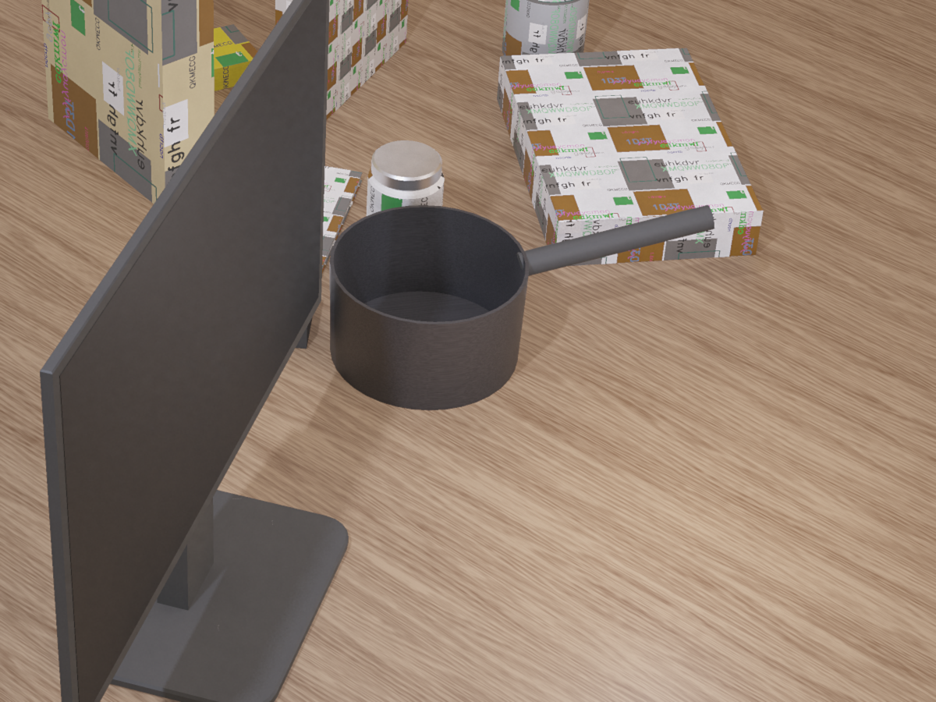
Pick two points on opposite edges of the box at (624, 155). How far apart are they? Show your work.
Actual size ≈ 20.8 cm
Edges: (518, 162), (734, 149)
Size in pixels = √((734 − 518)² + (162 − 149)²) = 216 px
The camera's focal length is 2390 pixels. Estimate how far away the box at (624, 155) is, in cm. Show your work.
Depth = focal length × actual size ÷ size in pixels = 2390 × 20.8 ÷ 216 = 230.1 cm
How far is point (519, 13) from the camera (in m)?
2.423
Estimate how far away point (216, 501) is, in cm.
191.2
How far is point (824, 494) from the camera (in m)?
1.979
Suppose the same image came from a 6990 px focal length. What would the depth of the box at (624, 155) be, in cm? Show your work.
Depth = focal length × actual size ÷ size in pixels = 6990 × 20.8 ÷ 216 = 673.1 cm
